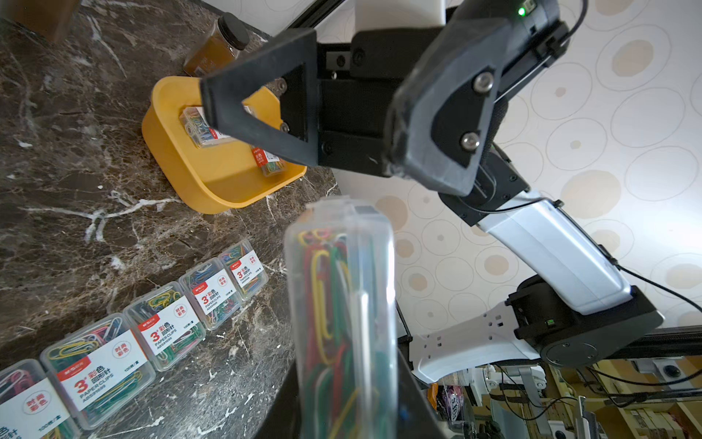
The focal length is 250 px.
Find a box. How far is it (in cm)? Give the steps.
Location: (166, 325)
Edges: (149, 292), (183, 357)
Apparent size = √((183 - 149)² + (357 - 292)²) = 73 px
Physical size ≈ 7.1 cm
Distance = focal length · physical size / apparent size = 250 · 7.1 / 73 = 24.3 cm
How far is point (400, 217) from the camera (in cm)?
74.5
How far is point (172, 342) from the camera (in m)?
0.250
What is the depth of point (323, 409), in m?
0.056
